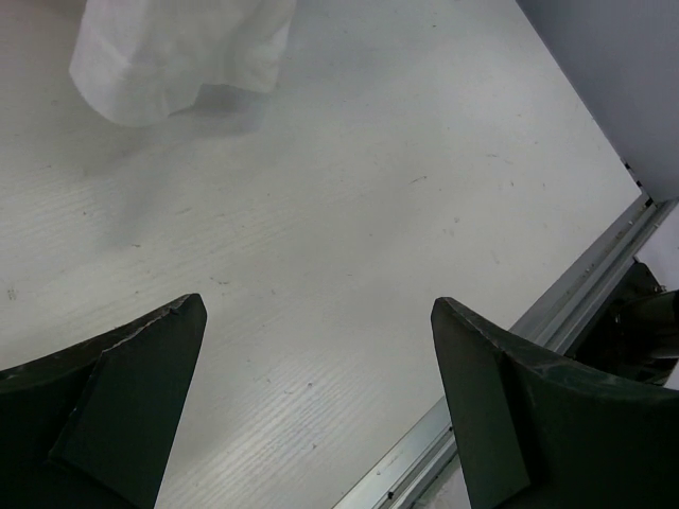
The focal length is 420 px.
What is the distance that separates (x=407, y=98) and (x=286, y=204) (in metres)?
0.183

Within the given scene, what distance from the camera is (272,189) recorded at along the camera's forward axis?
0.305m

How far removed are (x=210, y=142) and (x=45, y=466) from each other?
0.842 ft

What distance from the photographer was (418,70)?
42.1cm

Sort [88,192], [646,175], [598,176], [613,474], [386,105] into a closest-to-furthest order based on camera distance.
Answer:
[613,474] → [88,192] → [386,105] → [598,176] → [646,175]

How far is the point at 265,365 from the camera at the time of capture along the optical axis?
0.264 metres

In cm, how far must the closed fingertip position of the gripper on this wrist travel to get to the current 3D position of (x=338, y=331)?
14.9

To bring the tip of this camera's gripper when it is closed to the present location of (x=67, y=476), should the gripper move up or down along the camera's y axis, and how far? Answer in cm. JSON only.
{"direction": "down", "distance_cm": 2.4}

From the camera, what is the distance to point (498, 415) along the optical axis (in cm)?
9.1

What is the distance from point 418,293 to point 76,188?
0.818ft

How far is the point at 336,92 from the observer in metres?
0.363

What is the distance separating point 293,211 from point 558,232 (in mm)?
302

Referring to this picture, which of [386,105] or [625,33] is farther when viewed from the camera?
[625,33]

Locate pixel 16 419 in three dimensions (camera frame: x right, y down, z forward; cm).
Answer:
(-4.9, 2.5, 6.3)

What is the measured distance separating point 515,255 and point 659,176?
0.362 metres

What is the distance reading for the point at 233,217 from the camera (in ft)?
0.937

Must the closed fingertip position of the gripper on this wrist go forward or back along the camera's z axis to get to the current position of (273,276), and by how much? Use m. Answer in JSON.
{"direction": "forward", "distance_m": 0.135}

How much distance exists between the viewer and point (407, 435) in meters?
0.294

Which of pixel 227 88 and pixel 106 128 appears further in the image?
pixel 227 88

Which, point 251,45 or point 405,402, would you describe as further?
point 405,402

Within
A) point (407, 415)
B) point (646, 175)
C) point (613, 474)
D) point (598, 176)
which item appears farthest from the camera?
point (646, 175)

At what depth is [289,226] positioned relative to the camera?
30.2 centimetres

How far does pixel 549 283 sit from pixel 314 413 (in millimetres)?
277

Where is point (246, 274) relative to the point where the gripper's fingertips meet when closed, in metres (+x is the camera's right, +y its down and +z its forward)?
(-0.051, -0.006, 0.128)

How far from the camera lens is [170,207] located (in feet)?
0.881

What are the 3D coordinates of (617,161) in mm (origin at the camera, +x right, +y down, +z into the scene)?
(381, -129, 547)

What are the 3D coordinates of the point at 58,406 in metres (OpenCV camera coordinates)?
(-0.049, 0.026, 0.073)
